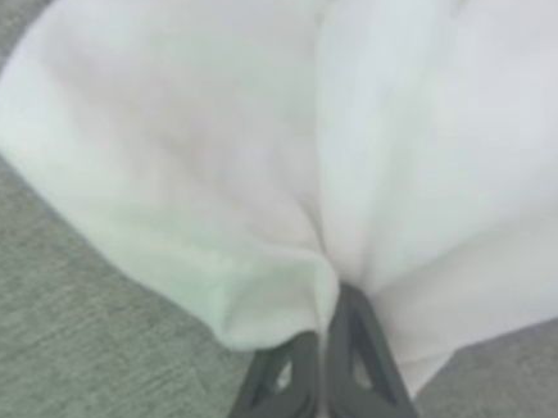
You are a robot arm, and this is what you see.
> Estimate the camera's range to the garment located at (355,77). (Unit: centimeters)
Approximately 9.3 cm.
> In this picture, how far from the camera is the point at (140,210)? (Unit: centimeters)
The depth is 9.5 cm.
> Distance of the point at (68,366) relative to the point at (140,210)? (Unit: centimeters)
They're about 3.0 cm apart.
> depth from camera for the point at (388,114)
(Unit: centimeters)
Approximately 9.2 cm.
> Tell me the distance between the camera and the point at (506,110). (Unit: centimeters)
Maybe 8.9 cm.
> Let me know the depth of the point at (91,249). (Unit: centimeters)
10.2 cm.
